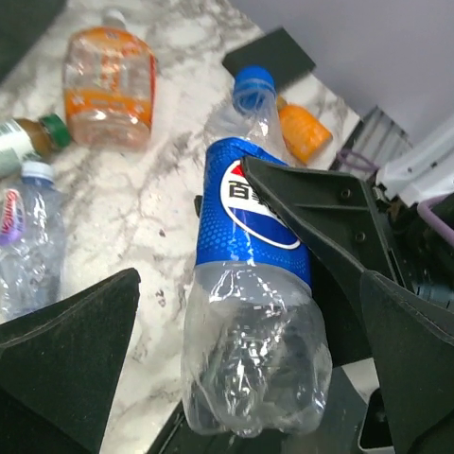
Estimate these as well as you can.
Q: Against the blue label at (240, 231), is the orange juice bottle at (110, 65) nearer to or farther from the camera? Reply closer or farther.
A: farther
Q: From the orange juice bottle, is the gripper toward the right or left edge of the image?
A: right
Q: If the orange juice bottle were slid to the blue label, which way would it move in the image, down or up?
A: down
Q: I'm trying to figure out the layout here. Is the blue label on the left or the right of the orange juice bottle in the photo?
A: right
